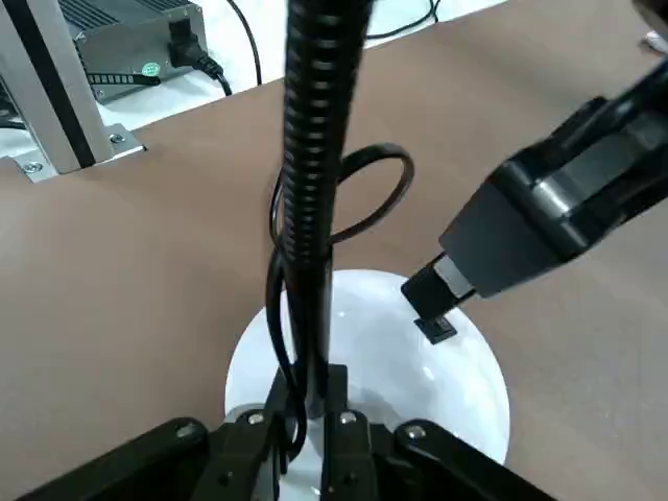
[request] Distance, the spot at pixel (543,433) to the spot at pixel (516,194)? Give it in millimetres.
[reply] 155 millimetres.
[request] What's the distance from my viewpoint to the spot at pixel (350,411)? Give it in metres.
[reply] 0.113 metres.
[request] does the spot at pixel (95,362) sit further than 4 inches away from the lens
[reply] Yes.
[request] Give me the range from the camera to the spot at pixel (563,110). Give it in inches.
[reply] 17.3 inches.
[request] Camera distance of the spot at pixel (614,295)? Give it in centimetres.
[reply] 27.2 centimetres.
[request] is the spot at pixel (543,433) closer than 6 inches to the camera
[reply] No.
